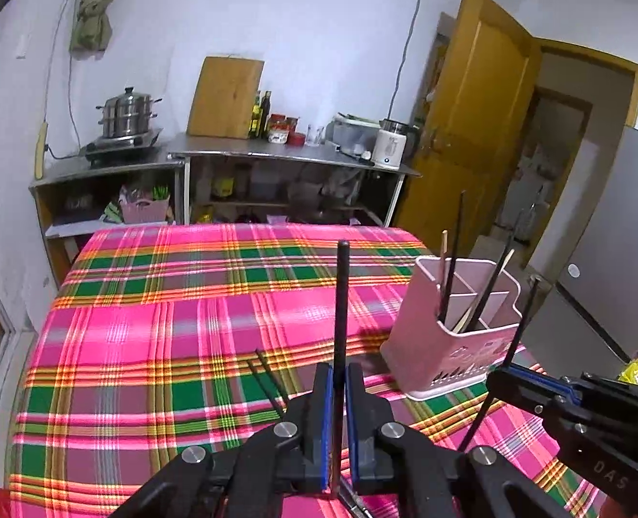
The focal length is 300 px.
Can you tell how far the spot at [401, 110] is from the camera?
Its depth is about 5.5 feet.
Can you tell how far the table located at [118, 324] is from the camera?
Its depth is about 1.1 feet.
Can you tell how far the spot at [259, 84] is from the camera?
Its depth is about 4.5 feet.
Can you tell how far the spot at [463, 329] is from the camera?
Its depth is about 1.0 feet.
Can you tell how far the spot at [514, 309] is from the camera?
Its depth is about 1.1 feet.
